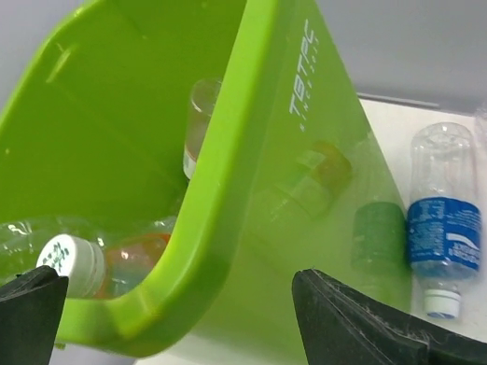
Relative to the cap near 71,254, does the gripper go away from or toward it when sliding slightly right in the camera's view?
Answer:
Away from.
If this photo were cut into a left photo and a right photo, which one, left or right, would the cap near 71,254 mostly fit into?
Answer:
Left.
